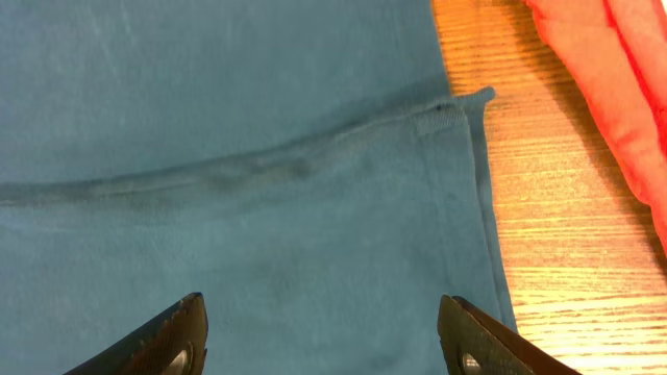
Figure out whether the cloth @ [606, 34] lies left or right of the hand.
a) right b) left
a)
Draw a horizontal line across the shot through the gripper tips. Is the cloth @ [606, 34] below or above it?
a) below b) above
b)
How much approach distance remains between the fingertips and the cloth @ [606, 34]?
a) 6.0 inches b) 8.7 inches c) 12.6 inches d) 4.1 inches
d)
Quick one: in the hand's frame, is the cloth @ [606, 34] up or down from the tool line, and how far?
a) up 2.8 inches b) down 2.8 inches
a)
